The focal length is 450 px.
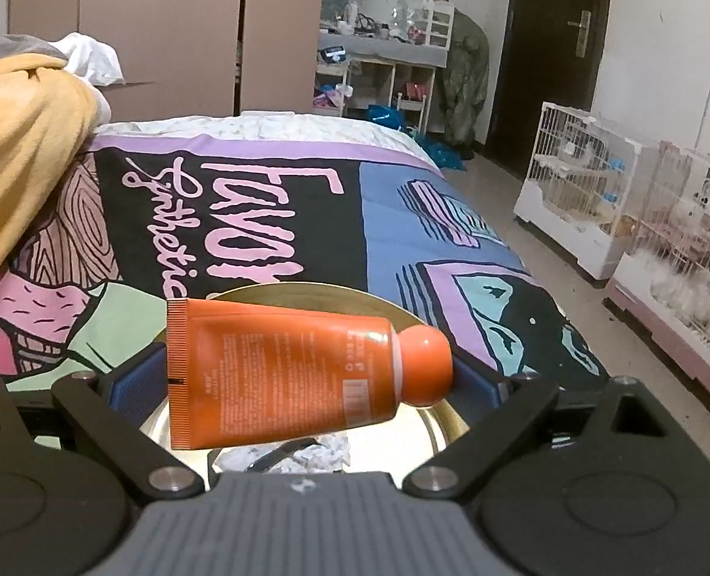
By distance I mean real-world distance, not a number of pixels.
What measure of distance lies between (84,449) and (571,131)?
80.21 inches

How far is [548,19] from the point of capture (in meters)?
2.068

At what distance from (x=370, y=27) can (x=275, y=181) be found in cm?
208.3

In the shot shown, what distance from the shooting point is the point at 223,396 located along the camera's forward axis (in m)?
0.115

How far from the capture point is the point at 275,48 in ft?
6.356

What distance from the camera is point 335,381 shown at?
0.403ft

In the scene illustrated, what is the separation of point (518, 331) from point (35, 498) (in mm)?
524

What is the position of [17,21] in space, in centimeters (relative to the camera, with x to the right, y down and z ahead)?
(-159.6, -125.6, 140.5)

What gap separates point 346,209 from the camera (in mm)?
692

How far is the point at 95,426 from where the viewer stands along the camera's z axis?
70 mm

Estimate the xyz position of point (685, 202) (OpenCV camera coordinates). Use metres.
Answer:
(1.164, -0.256, 1.229)

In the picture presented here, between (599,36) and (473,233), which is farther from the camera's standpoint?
(599,36)

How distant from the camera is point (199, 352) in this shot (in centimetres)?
11.5

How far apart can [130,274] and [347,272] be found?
271 millimetres

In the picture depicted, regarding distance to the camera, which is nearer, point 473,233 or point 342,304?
point 342,304

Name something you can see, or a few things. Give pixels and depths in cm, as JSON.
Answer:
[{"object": "orange tube", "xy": [298, 373], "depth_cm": 12.1}, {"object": "round gold tin", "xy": [368, 301], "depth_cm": 41.1}]

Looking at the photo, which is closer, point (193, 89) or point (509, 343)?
point (509, 343)

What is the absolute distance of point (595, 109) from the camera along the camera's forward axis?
1938 millimetres
